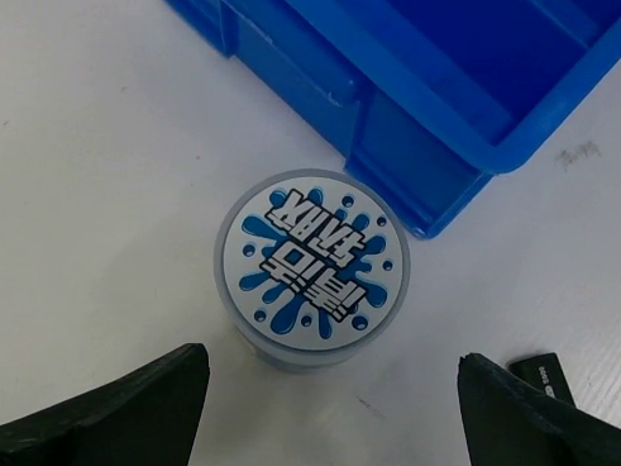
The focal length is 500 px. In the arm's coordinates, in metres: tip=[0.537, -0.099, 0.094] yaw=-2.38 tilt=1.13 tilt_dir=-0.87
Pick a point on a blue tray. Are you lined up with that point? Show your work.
Blue tray: pixel (385, 80)
Where the gripper would land, going straight down: (327, 367)
Offset right in the image: about 0.015 m
Offset up in the image: about 0.089 m
Image right, in the arm's axes = (cos(yaw), sin(yaw)) = (cos(-2.38), sin(-2.38)) = (-0.724, -0.690)
Image up, in the arm's axes = (-sin(yaw), cos(yaw)) = (0.690, -0.724)
Move = offset right * image right + offset up * image up = 0.015 * (-0.724, -0.690) + 0.089 * (0.690, -0.724) = (0.051, -0.075) m
Target = tip + move = (0.537, -0.099) + (0.051, -0.075) = (0.588, -0.174) m
Distance to move = sqrt(0.051^2 + (-0.075)^2) = 0.091 m
Lined up (within 0.02 m)? 0.091 >= 0.02, so no
